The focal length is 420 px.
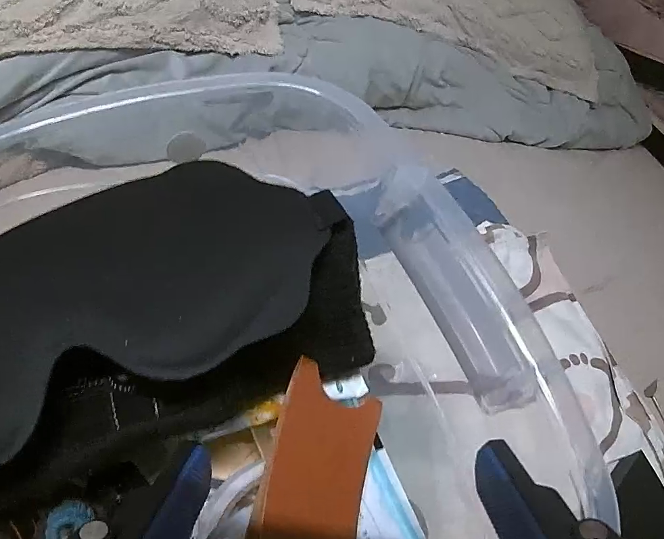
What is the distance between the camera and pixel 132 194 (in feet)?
0.541

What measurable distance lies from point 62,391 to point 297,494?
10.0cm

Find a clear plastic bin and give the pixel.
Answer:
(485, 308)

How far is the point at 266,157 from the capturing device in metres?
0.498

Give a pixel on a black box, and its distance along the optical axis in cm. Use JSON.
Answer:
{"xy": [648, 504], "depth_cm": 23.9}

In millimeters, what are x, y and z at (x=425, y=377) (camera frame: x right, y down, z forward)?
(78, 89, 330)

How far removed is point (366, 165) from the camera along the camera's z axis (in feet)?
0.595

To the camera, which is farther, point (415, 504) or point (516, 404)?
point (415, 504)

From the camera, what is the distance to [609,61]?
28.99 inches

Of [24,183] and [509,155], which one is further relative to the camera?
[509,155]

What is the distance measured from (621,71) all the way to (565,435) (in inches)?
41.63

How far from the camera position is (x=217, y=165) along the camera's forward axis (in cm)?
18.5

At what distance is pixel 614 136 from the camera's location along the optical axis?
764 millimetres

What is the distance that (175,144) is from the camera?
0.607 feet

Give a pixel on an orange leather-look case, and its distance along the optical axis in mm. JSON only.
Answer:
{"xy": [313, 497], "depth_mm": 147}

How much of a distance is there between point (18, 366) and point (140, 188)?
0.299 feet

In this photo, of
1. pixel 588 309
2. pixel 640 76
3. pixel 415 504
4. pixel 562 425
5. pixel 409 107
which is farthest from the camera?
pixel 640 76

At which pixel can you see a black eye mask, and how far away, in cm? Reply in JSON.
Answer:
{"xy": [107, 294], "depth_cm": 13.8}

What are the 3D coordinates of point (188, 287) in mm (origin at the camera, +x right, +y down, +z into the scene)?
(-53, 6, 148)

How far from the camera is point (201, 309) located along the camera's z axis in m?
0.145

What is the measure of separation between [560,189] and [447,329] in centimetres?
59.0
